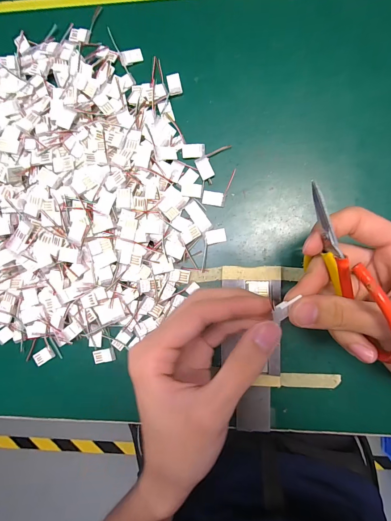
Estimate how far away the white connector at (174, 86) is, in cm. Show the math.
Endpoints: (172, 73), (176, 95)
Physical size ≈ 2.0 cm
Size in the image = √((176 - 172)² + (95 - 73)²) = 22 px
Focal length ≈ 280 px
Depth = focal length × physical size / size in the image = 280 × 2.0 / 22 = 25.5 cm
